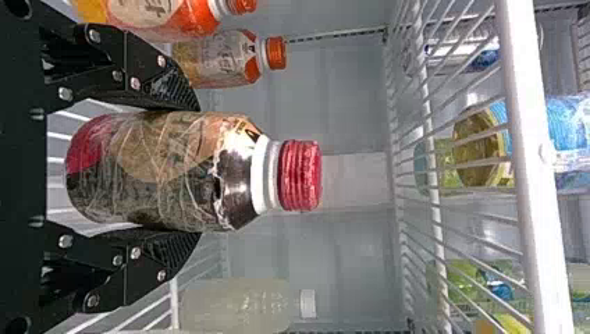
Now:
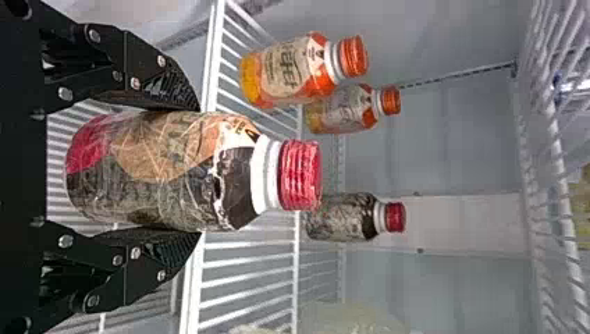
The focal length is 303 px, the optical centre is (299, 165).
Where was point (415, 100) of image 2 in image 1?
[297, 57]
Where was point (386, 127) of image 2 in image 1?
[267, 83]
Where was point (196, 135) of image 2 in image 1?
moved
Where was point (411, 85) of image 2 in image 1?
[293, 40]
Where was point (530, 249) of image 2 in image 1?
[393, 200]
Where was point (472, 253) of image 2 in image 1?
[347, 208]
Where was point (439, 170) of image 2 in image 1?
[318, 131]
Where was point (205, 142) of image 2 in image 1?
moved
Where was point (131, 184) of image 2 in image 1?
moved
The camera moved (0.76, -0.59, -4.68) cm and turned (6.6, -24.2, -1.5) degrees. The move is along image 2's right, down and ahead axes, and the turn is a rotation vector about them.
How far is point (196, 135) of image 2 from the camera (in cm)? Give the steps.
Same point in image 1: it moved, so can't triangulate
Estimated depth: about 13.1 cm
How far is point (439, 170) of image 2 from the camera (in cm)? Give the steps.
Same point in image 1: (318, 131)
Lens distortion: small
Without the rotation = (318, 131) rotated by (-6.6, 24.2, 1.5) degrees = (459, 167)
Shift in x = 459 - 439 = 20 px
Pixels from centre = 459 - 299 = 160 px
Depth = (focal length * move right - pixels from centre * move ahead) / shift = (303 * 0.76 - 160 * (-4.68)) / 20 = (230.28 - (-748.8)) / 20 = 979.08 / 20 = 49.0 cm
